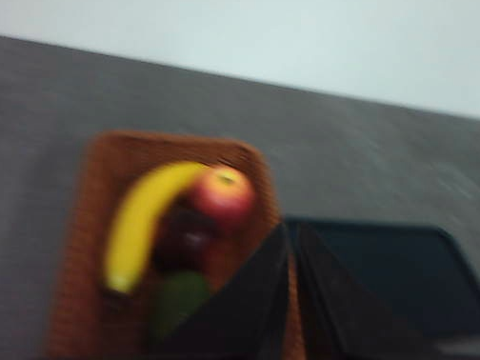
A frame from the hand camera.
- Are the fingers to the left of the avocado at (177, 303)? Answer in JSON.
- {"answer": false}
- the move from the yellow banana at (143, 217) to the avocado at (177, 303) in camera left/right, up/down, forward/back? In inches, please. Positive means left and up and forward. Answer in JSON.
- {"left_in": -2.1, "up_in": -2.1, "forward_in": -2.9}
